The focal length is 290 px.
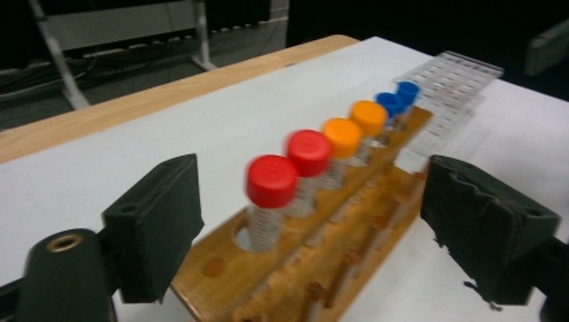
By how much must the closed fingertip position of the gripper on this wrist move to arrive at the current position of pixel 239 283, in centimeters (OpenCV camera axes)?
(-2.9, 4.6, 1.4)

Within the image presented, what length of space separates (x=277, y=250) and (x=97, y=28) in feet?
5.653

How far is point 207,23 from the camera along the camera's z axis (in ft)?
7.435

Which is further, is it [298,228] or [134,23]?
[134,23]

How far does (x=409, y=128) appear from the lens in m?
0.232

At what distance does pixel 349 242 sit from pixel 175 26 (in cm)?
179.9

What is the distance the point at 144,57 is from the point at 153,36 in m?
0.222

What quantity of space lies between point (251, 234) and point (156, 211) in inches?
2.76

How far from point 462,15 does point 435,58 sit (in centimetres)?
67.2

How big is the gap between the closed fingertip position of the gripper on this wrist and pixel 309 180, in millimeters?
19

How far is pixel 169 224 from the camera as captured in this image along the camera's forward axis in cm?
7.6

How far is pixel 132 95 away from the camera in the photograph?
1.415ft

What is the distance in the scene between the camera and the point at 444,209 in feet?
0.282

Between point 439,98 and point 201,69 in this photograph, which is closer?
point 439,98

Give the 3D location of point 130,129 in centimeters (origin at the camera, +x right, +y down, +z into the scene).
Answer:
(-17.9, -3.7, 33.8)

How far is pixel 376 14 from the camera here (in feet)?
3.743

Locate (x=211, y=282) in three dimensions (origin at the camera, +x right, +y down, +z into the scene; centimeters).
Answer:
(-3.2, 5.3, 12.6)

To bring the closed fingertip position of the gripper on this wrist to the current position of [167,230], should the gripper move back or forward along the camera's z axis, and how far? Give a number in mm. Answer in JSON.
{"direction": "back", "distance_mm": 40}

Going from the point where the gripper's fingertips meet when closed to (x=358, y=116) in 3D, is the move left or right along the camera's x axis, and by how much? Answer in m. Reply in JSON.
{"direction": "right", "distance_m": 0.032}

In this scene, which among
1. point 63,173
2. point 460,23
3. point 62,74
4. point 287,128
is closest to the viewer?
point 63,173

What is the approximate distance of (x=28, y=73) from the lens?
1.616 m

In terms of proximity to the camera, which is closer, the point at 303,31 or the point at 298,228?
the point at 298,228

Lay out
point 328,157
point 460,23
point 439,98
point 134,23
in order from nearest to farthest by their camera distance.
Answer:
1. point 328,157
2. point 439,98
3. point 460,23
4. point 134,23

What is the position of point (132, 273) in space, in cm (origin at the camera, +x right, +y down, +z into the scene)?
(-3.5, 2.6, 6.6)

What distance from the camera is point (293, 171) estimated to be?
0.115 m

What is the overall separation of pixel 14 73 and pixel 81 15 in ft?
2.077

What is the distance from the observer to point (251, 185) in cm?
11.1
